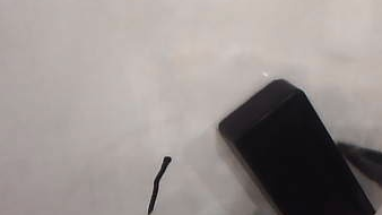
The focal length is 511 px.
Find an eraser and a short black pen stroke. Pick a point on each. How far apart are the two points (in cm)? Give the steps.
Eraser: pixel (297, 176), depth ≈ 29.6 cm
Short black pen stroke: pixel (156, 184), depth ≈ 29.3 cm
Offset across the image ≈ 8.1 cm
Depth offset = 29.6 - 29.3 = 0.3 cm
Distance = √(offset across the image² + depth offset²) = √(8.1² + 0.3²) = 8.1 cm
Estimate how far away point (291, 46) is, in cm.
30.6
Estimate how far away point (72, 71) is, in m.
0.261
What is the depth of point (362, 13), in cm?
32.0
